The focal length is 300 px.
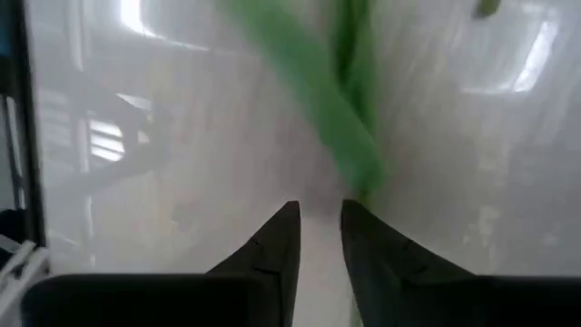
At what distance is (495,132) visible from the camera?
0.085 m

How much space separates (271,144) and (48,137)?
122 mm

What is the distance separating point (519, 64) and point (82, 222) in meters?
0.198

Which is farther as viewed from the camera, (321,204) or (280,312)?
(321,204)

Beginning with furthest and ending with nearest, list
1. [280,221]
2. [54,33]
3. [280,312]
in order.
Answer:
[54,33] > [280,221] > [280,312]

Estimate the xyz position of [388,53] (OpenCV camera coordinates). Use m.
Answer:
(0.029, -0.034, 0.090)

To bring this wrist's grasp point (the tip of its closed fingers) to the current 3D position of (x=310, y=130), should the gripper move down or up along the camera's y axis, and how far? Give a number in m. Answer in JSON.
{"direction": "up", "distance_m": 0.031}

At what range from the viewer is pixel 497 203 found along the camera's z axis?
3.51 inches

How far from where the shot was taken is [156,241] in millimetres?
139

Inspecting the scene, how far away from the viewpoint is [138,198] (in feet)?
0.447

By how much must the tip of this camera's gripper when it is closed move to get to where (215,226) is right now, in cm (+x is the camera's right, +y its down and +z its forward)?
(-4.4, 0.8, 1.6)

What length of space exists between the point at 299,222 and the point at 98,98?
4.31 inches

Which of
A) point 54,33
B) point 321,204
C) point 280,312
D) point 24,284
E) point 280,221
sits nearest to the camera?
point 280,312

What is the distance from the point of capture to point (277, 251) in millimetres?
67

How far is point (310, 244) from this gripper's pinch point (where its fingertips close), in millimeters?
14

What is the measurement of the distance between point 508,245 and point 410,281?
57mm

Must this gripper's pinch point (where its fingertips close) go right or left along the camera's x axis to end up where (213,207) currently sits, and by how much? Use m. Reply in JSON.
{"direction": "left", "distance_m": 0.045}

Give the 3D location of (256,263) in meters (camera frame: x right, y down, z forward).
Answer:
(-0.008, 0.021, 0.061)

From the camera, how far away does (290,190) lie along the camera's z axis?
4.36 inches

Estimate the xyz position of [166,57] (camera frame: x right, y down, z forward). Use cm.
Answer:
(-5.0, -4.2, 11.5)

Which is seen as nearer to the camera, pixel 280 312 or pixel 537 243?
pixel 280 312

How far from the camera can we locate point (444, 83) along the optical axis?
0.086 meters

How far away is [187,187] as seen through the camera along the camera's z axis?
126mm

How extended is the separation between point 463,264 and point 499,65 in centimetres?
6.3

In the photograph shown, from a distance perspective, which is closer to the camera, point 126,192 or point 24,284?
point 126,192

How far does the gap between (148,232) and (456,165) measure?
133mm

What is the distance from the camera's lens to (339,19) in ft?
0.305
